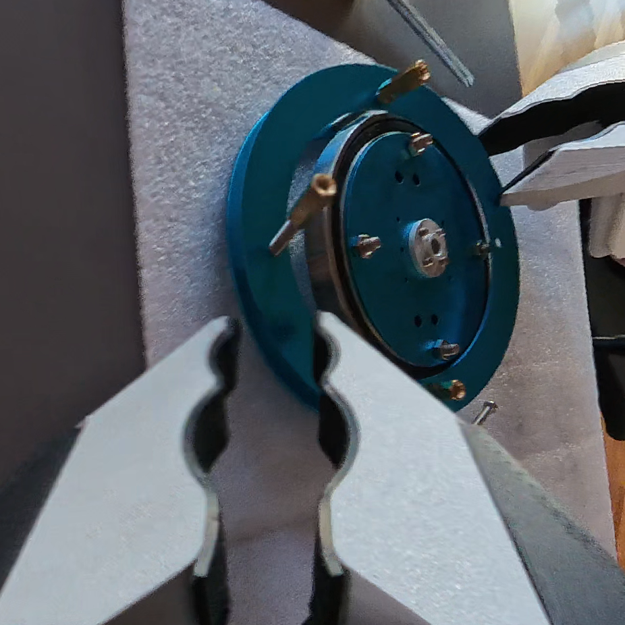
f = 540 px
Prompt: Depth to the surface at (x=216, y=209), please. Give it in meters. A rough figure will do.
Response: 0.17 meters.

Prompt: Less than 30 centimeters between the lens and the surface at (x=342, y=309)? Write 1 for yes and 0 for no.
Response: 1

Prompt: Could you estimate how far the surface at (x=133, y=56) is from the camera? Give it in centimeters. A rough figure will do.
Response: 16 centimeters.

